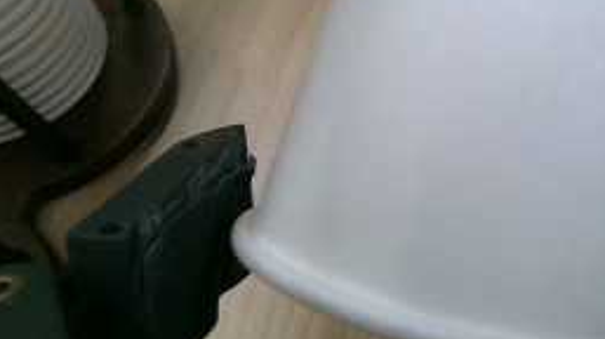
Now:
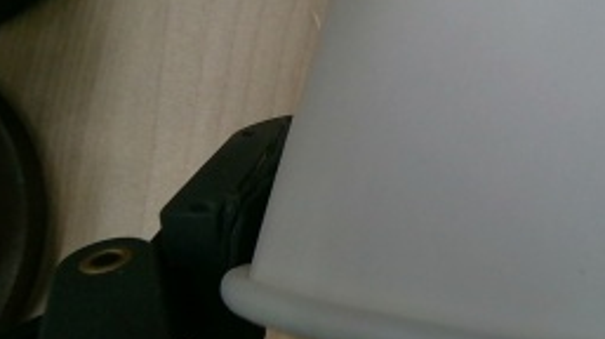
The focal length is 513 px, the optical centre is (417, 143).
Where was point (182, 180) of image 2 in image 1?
hidden
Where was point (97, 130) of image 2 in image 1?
hidden
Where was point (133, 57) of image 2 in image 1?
hidden
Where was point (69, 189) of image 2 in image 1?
out of view
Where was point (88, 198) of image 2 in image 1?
out of view
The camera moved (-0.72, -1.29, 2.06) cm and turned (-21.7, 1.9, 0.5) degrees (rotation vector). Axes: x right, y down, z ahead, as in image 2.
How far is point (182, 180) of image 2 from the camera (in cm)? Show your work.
Same point in image 1: hidden, so can't triangulate
Estimated depth ≈ 14.7 cm
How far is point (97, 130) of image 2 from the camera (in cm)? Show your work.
Same point in image 1: hidden, so can't triangulate
Estimated depth ≈ 14.4 cm
